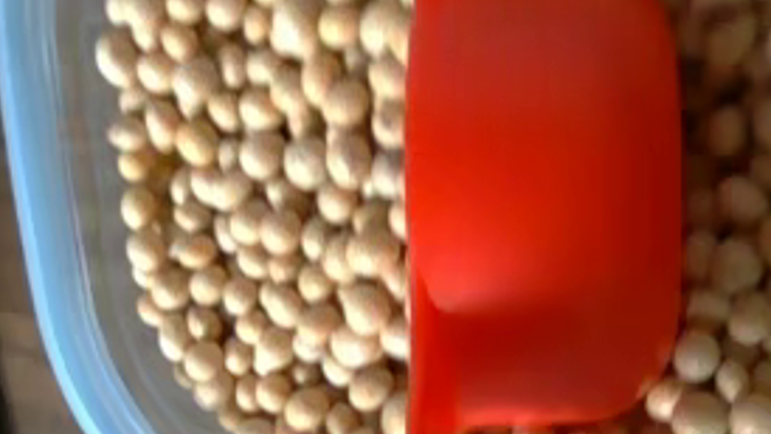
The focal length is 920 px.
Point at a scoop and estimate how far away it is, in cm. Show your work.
Location: (544, 71)
Opposite edges: (409, 284), (676, 288)
Apparent size = √((676 − 409)² + (288 − 284)²) = 267 px
Physical size ≈ 3.0 cm
Depth = focal length × physical size ÷ apparent size = 920 × 3.0 ÷ 267 = 10.3 cm
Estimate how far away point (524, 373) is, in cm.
10.1
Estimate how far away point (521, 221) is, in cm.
9.6
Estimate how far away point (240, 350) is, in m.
0.145
